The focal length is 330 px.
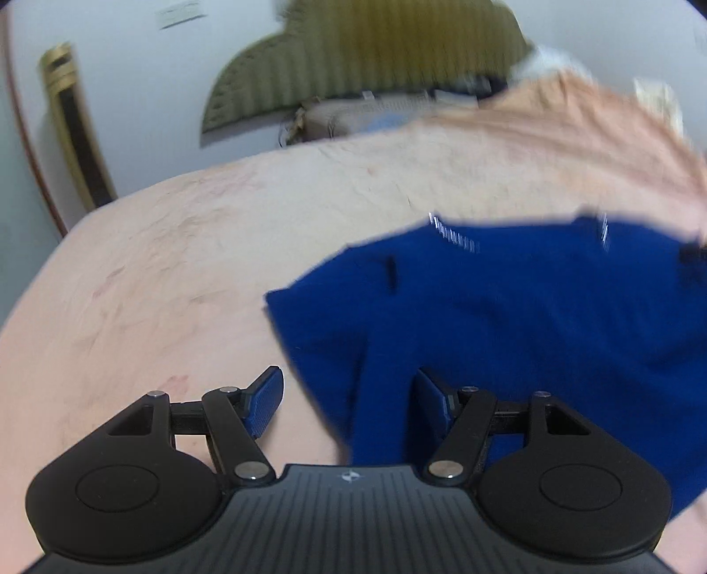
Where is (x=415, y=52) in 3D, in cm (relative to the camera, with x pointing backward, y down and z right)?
(-119.8, -110.3, 30.1)

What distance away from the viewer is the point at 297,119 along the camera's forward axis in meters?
1.132

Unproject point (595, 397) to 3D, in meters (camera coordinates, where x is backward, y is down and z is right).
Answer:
(-0.146, 0.060, 0.143)

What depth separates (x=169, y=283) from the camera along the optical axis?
283 mm

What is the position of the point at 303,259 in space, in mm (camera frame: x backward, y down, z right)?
(-286, -29, -40)

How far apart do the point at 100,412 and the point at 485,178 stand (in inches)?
18.82

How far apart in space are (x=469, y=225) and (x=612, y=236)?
0.541ft

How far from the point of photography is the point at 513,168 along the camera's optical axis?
1.347 feet

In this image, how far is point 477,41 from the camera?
124.9cm

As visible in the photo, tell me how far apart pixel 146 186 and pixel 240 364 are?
1.251 meters

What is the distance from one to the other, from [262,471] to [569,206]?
1.320ft

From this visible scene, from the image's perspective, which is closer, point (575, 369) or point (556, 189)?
point (575, 369)

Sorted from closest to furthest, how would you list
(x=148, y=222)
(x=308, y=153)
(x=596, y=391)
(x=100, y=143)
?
1. (x=596, y=391)
2. (x=148, y=222)
3. (x=308, y=153)
4. (x=100, y=143)

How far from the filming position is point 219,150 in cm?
116.4

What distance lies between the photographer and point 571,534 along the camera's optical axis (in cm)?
3.6

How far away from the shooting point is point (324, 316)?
0.213 m

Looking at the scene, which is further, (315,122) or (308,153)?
(315,122)

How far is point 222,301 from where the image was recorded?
9.98 inches

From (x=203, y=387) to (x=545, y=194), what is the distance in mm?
410

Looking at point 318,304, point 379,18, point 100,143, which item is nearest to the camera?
point 318,304

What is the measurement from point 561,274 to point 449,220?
4.91 inches

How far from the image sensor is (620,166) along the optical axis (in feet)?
1.266

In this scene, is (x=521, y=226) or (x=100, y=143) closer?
(x=521, y=226)
